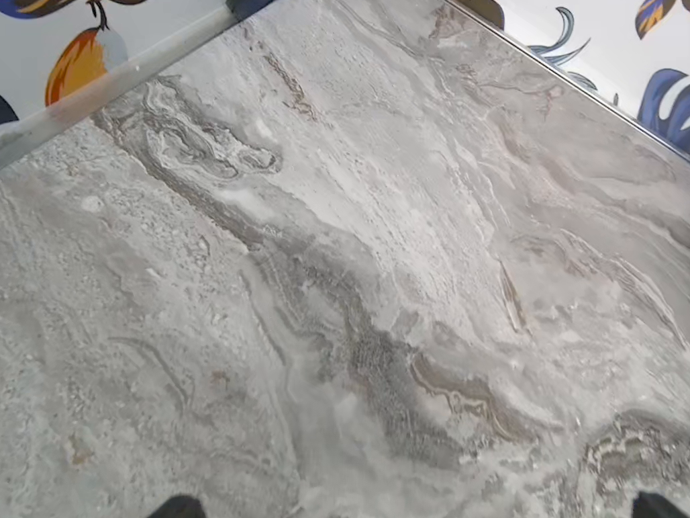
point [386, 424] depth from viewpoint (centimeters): 24.5
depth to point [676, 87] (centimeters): 45.7
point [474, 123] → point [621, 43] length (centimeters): 23.4
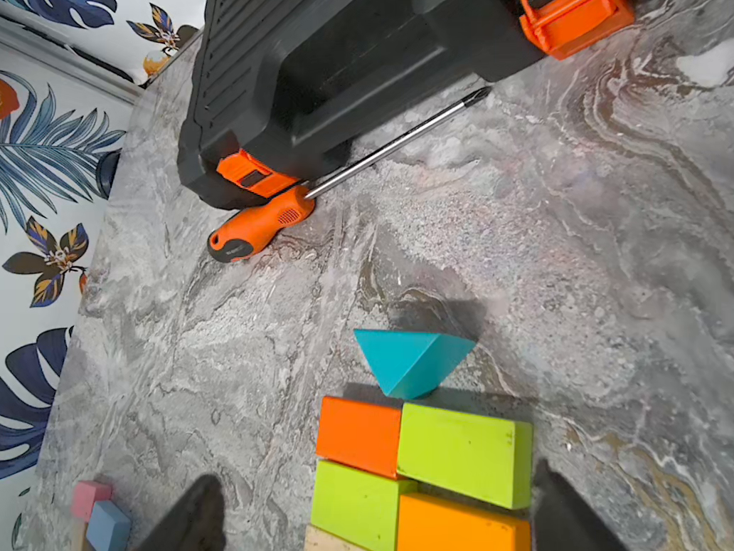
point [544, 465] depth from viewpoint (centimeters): 19.9
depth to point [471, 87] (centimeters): 27.1
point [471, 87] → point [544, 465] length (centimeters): 18.9
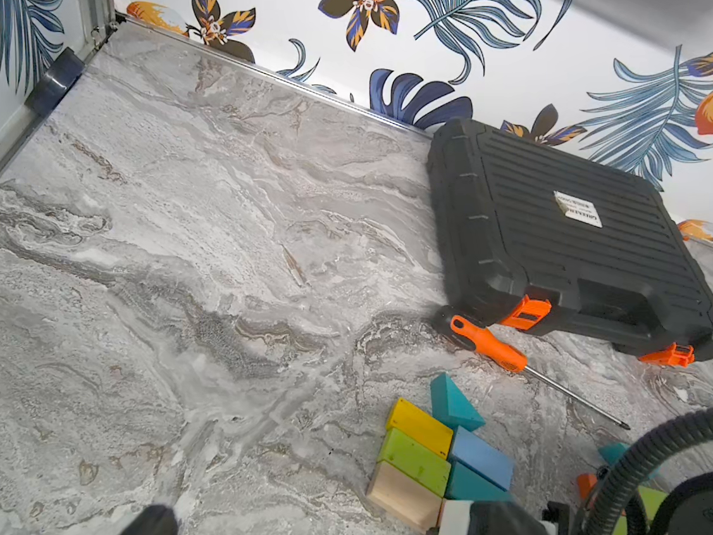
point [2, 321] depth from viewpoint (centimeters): 32.3
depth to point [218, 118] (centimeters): 54.1
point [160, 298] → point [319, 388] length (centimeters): 16.5
